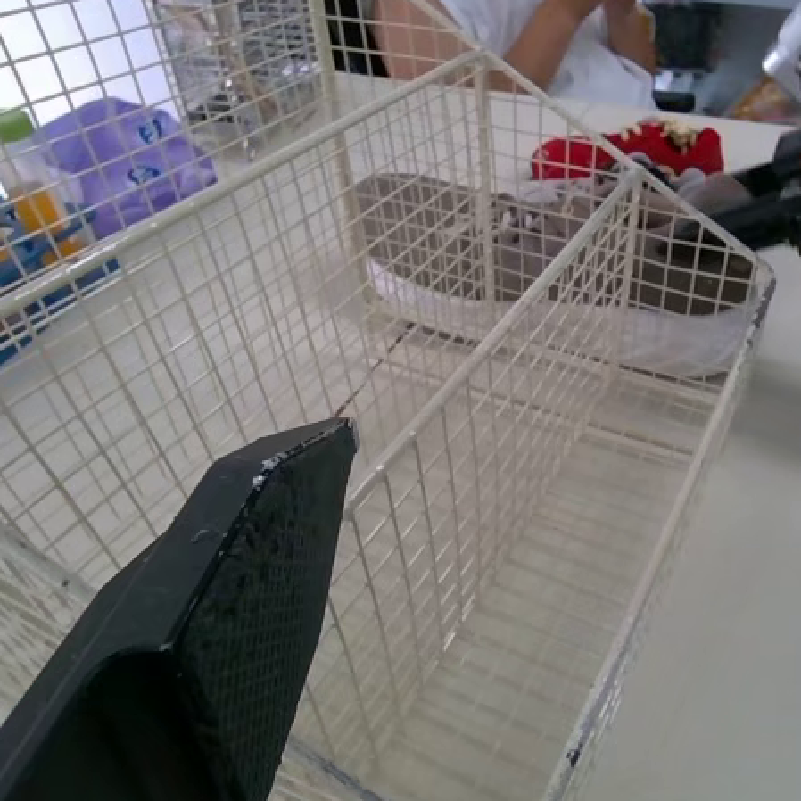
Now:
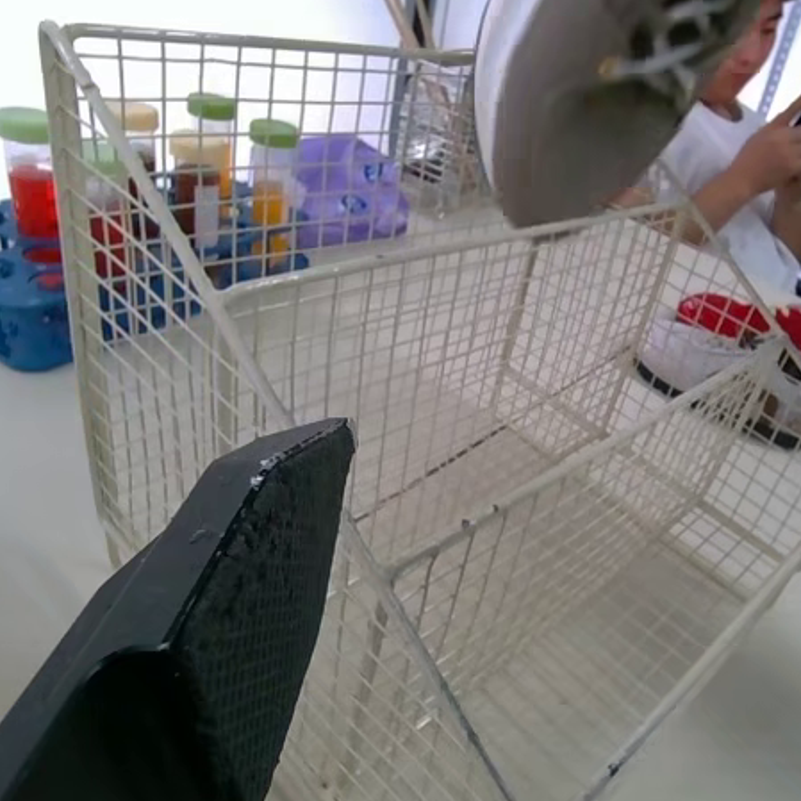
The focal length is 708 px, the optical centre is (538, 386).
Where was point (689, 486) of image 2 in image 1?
[597, 359]
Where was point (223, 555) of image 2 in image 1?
on the gripper
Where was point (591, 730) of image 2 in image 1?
[573, 651]
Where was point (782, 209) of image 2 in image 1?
[616, 24]
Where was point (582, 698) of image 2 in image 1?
[555, 622]
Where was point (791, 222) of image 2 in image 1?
[628, 34]
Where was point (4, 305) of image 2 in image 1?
out of view
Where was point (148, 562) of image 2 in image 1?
on the gripper
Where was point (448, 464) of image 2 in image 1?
hidden
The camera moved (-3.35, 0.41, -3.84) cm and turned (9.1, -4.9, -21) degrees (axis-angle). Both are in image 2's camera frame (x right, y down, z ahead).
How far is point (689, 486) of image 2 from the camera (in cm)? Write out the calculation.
In image 1: (597, 359)
Lens distortion: small
Corrected for the turn = (597, 359) rotated by (-9.1, 4.9, 21) degrees = (643, 504)
Parallax in x = 643 - 689 = -46 px
Pixels from centre = 643 - 538 = 105 px
Depth = (focal length × move right - pixels from centre × move ahead) / parallax = (708 × (-3.35) - 105 × (-3.84)) / (-46) = (-2371.8 - (-403.2)) / (-46) = -1968.6 / (-46) = 42.8 cm
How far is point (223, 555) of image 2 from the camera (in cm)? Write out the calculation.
In image 1: it moves with the camera, so can't triangulate
Estimated depth ≈ 6.2 cm
